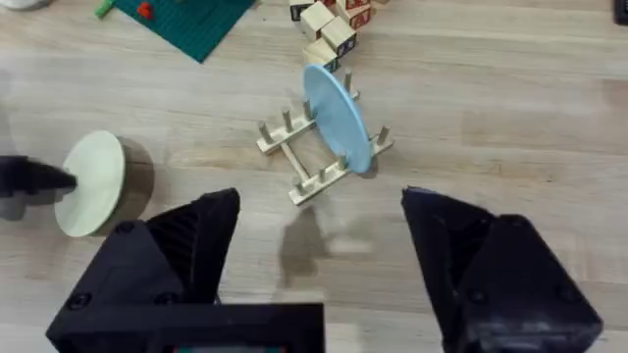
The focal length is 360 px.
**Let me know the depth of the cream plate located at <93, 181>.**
40.0 cm

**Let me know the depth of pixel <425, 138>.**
40.7 cm

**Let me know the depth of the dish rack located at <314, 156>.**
40.5 cm

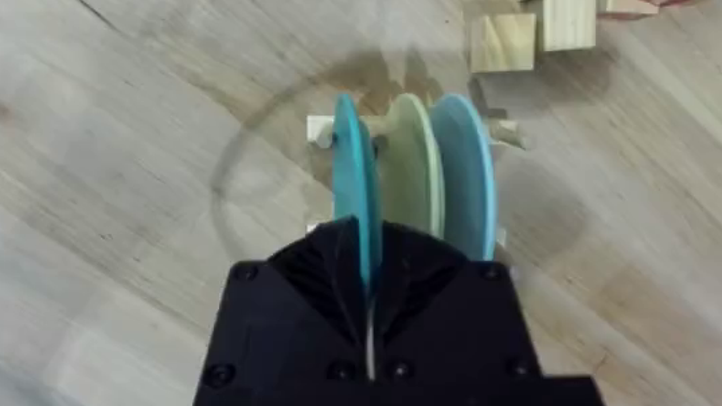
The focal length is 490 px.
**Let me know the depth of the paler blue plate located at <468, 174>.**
22.2 cm

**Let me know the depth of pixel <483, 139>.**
21.6 cm

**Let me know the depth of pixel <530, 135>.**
31.2 cm

